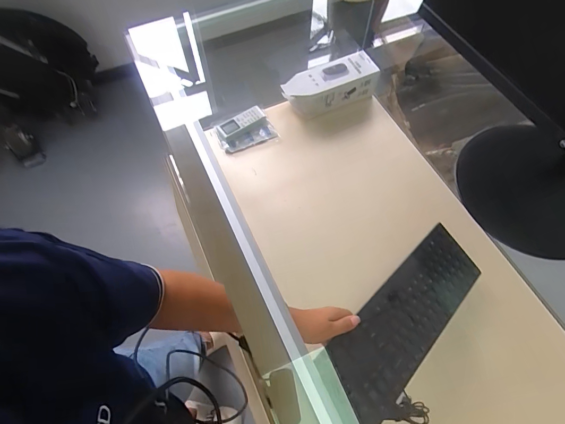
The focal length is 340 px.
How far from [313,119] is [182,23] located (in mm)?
1431

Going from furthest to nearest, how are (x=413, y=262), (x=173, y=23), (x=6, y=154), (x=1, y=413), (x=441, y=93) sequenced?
(x=173, y=23) → (x=6, y=154) → (x=441, y=93) → (x=413, y=262) → (x=1, y=413)

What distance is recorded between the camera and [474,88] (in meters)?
1.415

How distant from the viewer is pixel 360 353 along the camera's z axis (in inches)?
19.38

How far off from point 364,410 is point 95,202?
191.1cm

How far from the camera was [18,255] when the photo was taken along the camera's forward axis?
0.209m

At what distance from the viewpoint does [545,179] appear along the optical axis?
442mm

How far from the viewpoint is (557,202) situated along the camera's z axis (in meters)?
0.423

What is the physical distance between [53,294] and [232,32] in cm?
212.1

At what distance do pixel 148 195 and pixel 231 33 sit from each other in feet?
3.572

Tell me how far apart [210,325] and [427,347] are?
346 millimetres

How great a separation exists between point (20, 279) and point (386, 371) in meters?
0.474

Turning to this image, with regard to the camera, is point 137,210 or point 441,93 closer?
point 441,93

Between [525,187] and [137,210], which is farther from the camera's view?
[137,210]

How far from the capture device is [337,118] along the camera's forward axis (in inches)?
34.15

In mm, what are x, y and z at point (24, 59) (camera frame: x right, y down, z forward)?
(-1159, -684, 1514)

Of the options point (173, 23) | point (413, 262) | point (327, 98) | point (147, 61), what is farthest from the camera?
point (147, 61)

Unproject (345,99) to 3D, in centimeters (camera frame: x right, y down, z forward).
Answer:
(16.1, -28.7, 85.9)

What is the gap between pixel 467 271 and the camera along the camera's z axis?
2.074 ft

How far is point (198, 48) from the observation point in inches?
83.78

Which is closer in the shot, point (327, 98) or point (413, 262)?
point (413, 262)

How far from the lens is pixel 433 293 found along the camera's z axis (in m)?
0.583

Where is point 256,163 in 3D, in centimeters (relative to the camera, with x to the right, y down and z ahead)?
(-6.2, -11.7, 81.3)
